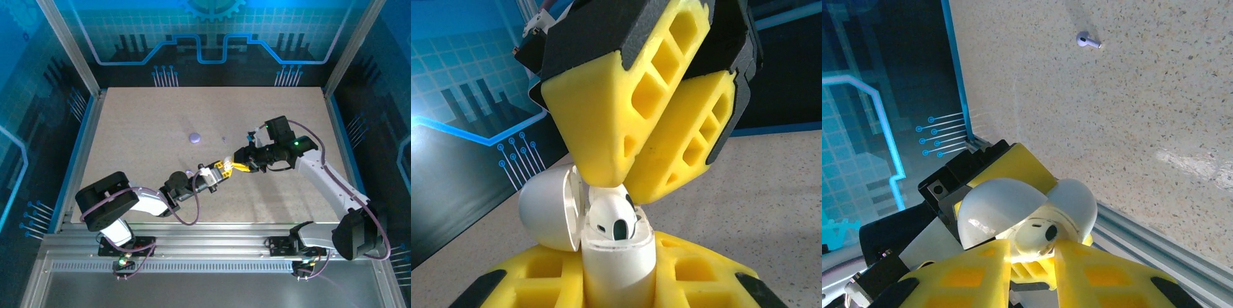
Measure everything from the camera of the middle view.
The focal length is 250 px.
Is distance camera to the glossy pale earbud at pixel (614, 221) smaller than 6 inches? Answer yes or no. Yes.
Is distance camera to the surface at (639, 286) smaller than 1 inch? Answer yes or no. No.
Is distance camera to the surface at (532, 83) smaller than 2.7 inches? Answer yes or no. No.
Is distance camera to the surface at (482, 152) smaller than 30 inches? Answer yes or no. Yes.
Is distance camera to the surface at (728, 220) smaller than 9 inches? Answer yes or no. No.
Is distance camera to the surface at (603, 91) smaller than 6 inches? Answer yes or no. Yes.
